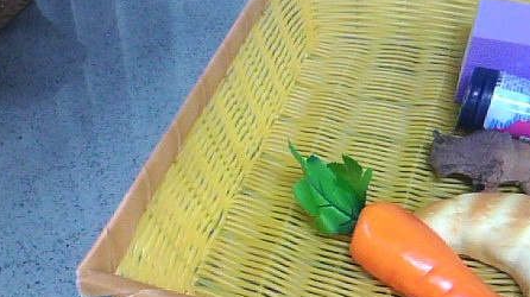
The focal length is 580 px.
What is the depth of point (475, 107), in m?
0.413
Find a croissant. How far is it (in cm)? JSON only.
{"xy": [512, 232], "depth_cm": 32.6}
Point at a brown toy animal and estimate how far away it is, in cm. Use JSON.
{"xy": [489, 157], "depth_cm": 38.4}
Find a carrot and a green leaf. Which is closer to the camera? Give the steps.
Carrot: pixel (396, 247), depth ≈ 31.4 cm
Green leaf: pixel (330, 193), depth ≈ 34.5 cm
Depths: 31.4 < 34.5
Answer: carrot
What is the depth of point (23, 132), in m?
0.420
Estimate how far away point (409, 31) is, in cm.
50.5
